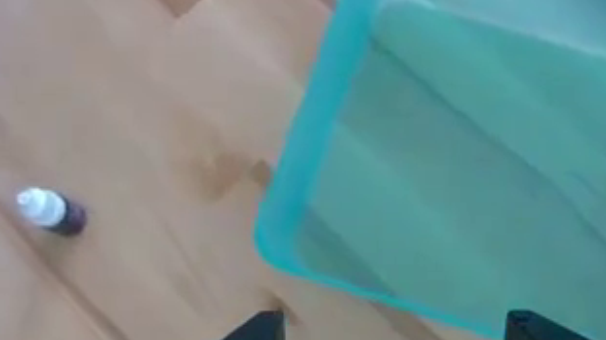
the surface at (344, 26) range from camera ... 32 centimetres.
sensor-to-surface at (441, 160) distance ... 34 centimetres.
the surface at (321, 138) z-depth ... 34 centimetres.
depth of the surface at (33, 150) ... 37 centimetres.
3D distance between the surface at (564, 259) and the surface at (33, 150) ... 29 centimetres.
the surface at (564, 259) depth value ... 32 centimetres.
